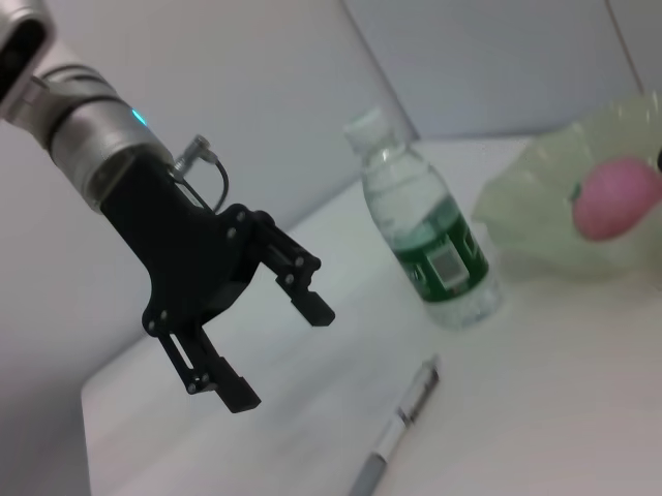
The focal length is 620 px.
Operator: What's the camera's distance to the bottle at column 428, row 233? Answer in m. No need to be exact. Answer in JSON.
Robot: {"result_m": 0.44}
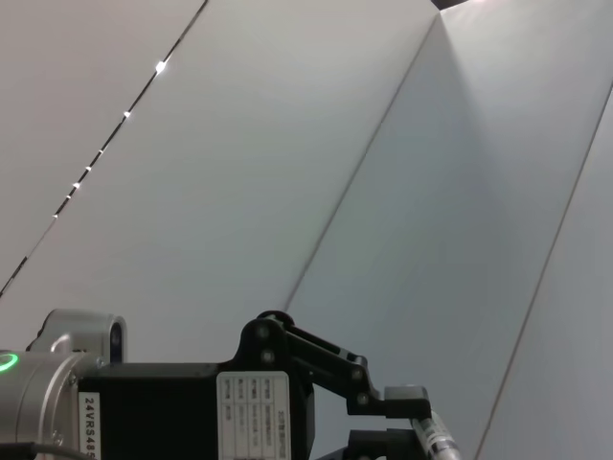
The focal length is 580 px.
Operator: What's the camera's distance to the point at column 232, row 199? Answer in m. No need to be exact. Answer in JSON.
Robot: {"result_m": 0.87}
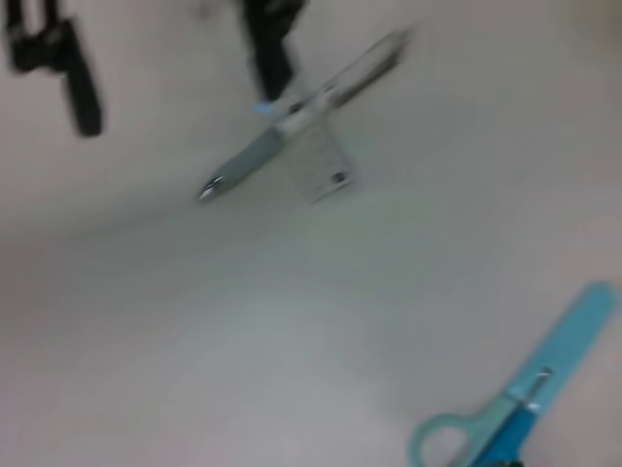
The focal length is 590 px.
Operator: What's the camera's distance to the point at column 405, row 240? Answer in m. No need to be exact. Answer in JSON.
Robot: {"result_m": 0.29}
